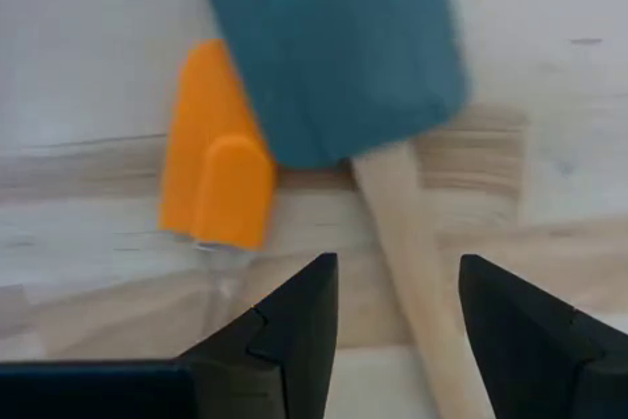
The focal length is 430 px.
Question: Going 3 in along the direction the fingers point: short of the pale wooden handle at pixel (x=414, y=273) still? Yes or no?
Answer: No.

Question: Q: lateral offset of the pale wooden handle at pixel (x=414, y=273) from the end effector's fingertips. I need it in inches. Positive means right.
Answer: +0.3

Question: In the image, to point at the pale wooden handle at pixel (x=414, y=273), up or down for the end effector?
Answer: down

